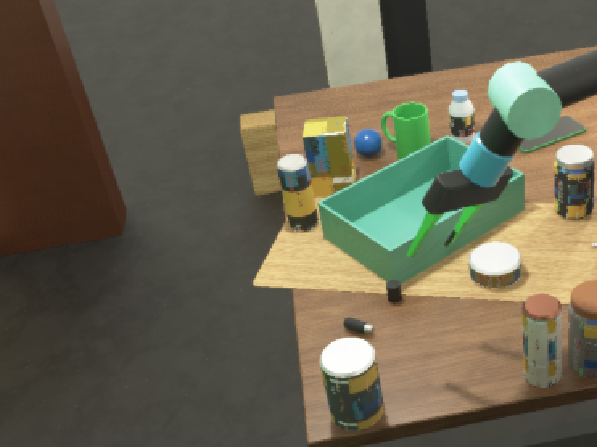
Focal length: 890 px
Question: Can you estimate how far the box near (x=329, y=155) is from the can near (x=494, y=266)?
Answer: Roughly 0.41 metres.

Question: How long would a straight line from the jar near (x=596, y=328) to the spot at pixel (x=329, y=159) be?
Answer: Estimated: 0.66 metres.

Question: Which one is deeper in the image, the spot at pixel (x=454, y=147) or the jar near (x=596, y=328)?
Answer: The spot at pixel (x=454, y=147) is more distant.

Question: Could you estimate how far the box near (x=329, y=155) is from the camera?
Answer: Depth: 1.64 metres.

Question: Would the spot at pixel (x=388, y=232) be more than 1 metre from the camera in this shot? Write 1 for yes and 0 for no.
Answer: 1

